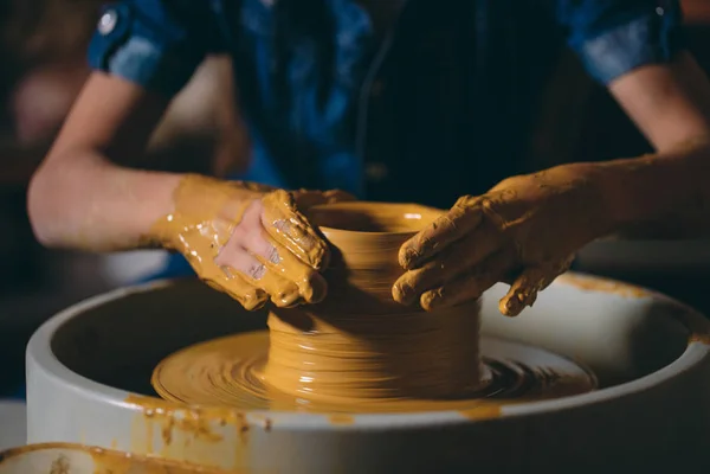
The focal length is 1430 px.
What's the as-the-crow-flies distance from the shirt cuff at <633, 45> to the clay cylinder at <370, 321>? Tell me briefly.
=> Best guess: 0.416m.
How far from the camera would you say the clay cylinder is? Tell me briefly.
=> 0.865m from the camera.
Report the point-to-point distance between the spot at pixel <362, 353> and the spot at pixel <660, 91>. Tell me briefly.
=> It comes to 0.413m.
Give the depth of the shirt cuff at <633, 45> relative to the camera. Tell me briefly.
=> 1.156m or so.
Depth reading at the spot at pixel <660, 91>? Tell me briefly.
=> The depth is 1.149m.
Between the spot at pixel <641, 93> and the spot at pixel <614, 333>, how far is it? Tell me briefly.
=> Looks like 0.226m.
Please report the distance between the lens and the spot at pixel <614, 333>. Tell me briefly.
=> The spot at pixel <614, 333> sits about 1.036m away.
Find the depth of the spot at pixel <641, 93>. Tell me briefly.
=> Around 1.157m.
